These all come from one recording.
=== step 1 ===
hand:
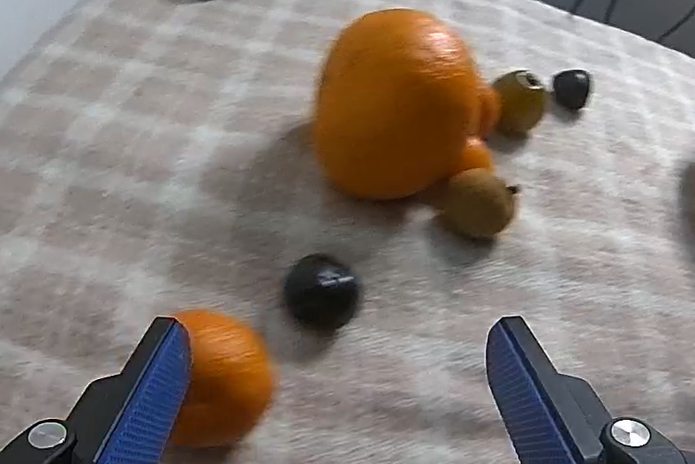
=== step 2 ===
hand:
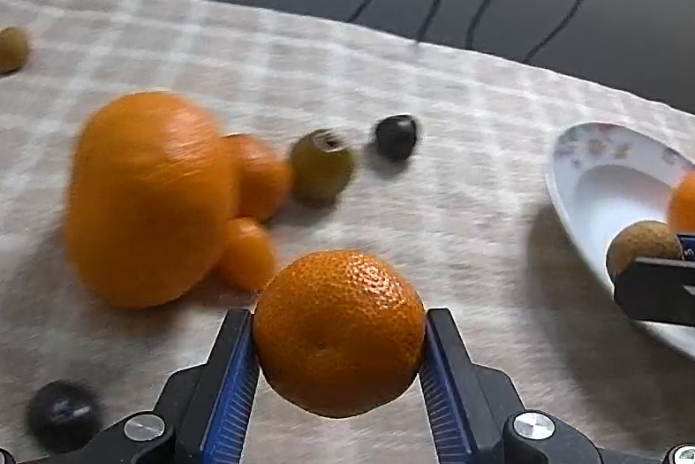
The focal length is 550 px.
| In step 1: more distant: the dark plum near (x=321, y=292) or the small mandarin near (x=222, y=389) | the dark plum |
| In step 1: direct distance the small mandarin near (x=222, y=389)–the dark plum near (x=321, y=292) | 4.8 cm |
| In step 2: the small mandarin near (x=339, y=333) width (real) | 3.5 cm |
